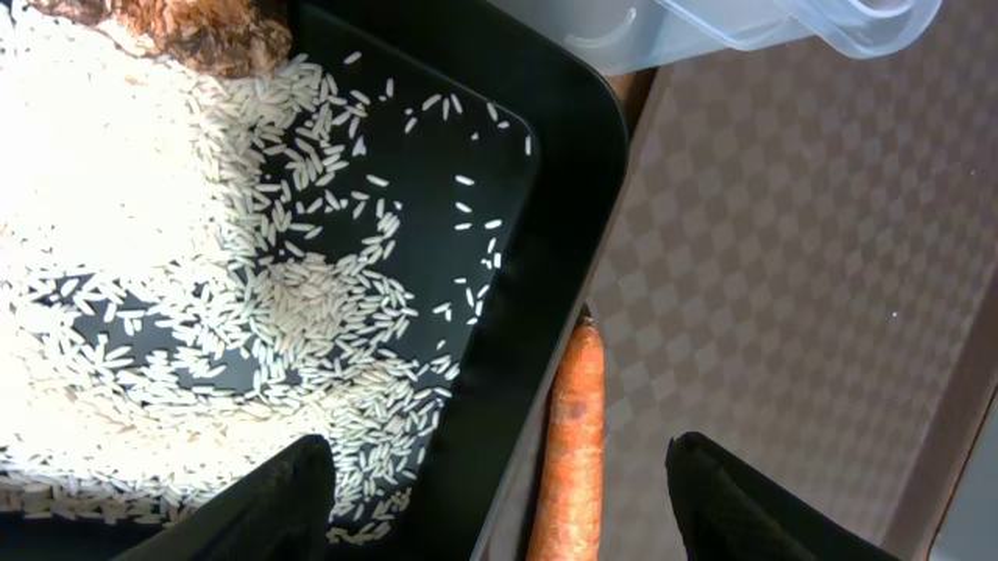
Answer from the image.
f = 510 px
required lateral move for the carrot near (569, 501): right
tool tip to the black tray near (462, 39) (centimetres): 11.4
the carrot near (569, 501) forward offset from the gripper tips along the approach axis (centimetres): 6.2
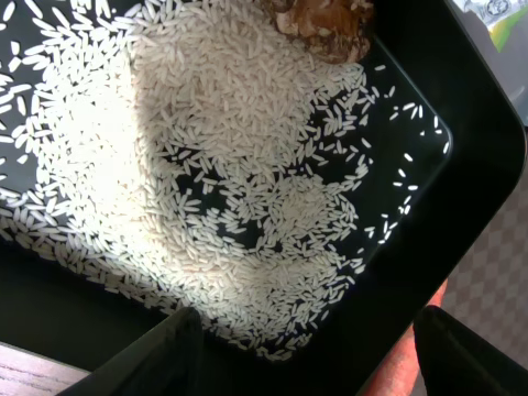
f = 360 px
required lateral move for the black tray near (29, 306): left
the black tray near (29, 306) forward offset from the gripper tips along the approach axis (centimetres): 2.3
